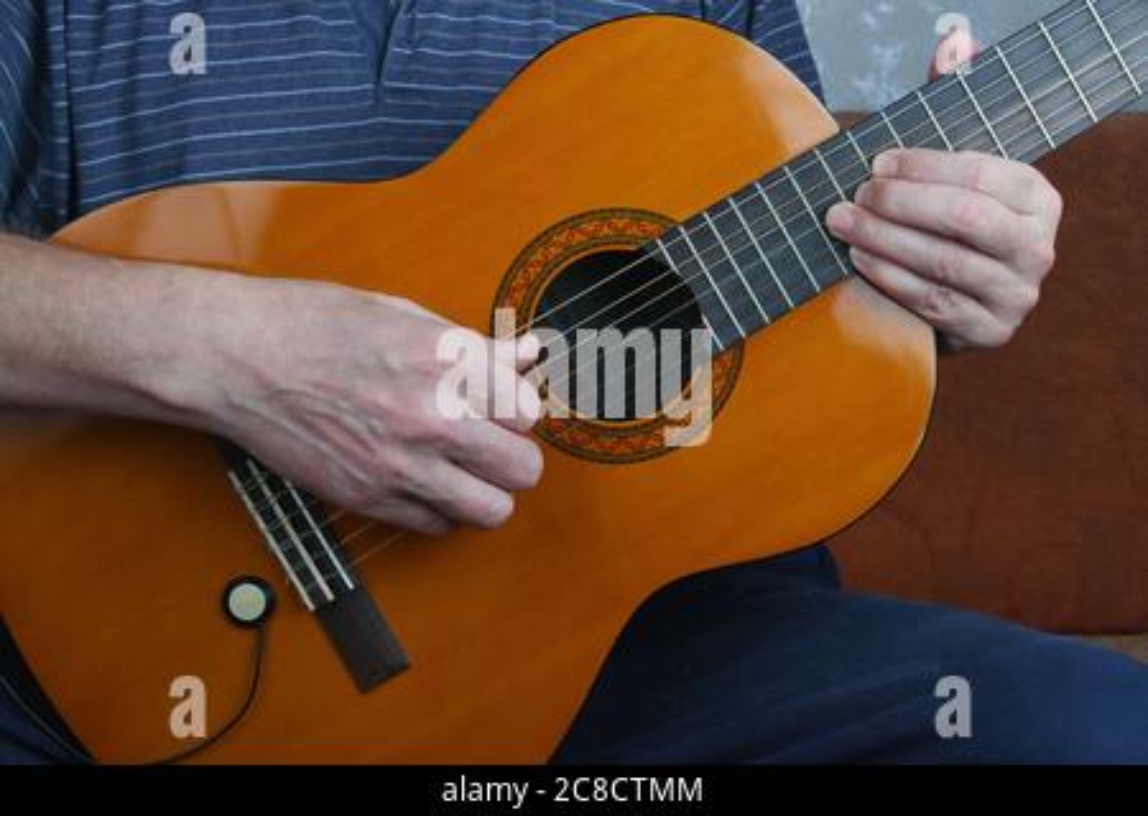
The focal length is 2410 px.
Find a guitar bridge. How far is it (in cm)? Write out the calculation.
Pixel: (317, 569)
Edges: (225, 442), (391, 677)
Size in pixels = √((391 - 225)² + (677 - 442)²) = 288 px
True size ≈ 13.8 cm
Distance = focal length · true size / size in pixels = 2410 · 13.8 / 288 = 115.5 cm
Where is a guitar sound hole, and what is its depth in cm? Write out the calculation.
Pixel: (618, 335)
Edges: (616, 251), (623, 422)
Size in pixels = √((623 - 616)² + (422 - 251)²) = 171 px
True size ≈ 8.6 cm
Distance = focal length · true size / size in pixels = 2410 · 8.6 / 171 = 121.2 cm
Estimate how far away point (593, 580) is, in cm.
116.7
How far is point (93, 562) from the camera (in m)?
1.152
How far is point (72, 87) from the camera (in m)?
1.292
